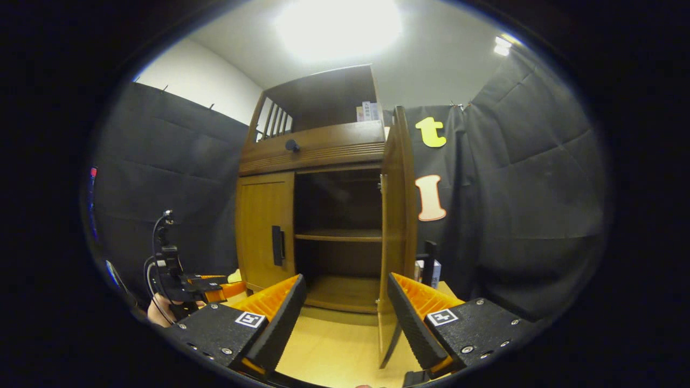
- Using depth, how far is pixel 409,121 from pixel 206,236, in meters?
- About 1.774m apart.
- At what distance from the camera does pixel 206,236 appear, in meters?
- Roughly 0.935m.
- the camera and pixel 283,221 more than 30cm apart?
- yep
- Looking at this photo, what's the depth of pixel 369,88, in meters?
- Approximately 0.671m.
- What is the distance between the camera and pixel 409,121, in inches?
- Approximately 42.1in.
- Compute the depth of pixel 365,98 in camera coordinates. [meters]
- Somewhere near 0.766m.
